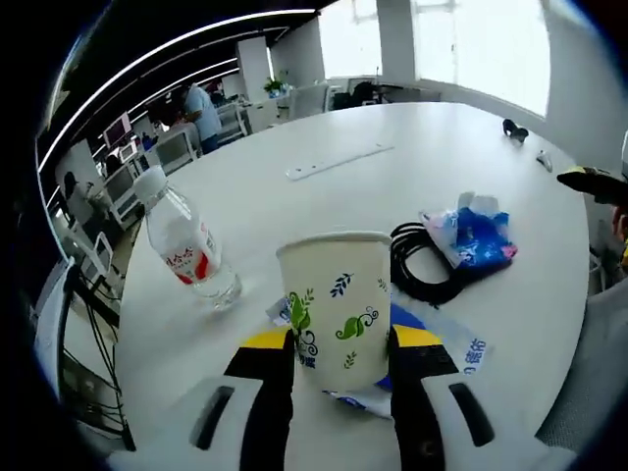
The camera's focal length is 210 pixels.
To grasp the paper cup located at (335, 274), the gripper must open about 5.1cm.
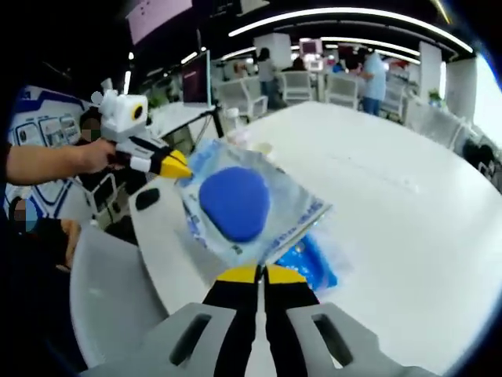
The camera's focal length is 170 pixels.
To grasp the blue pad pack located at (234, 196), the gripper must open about 7.6cm.
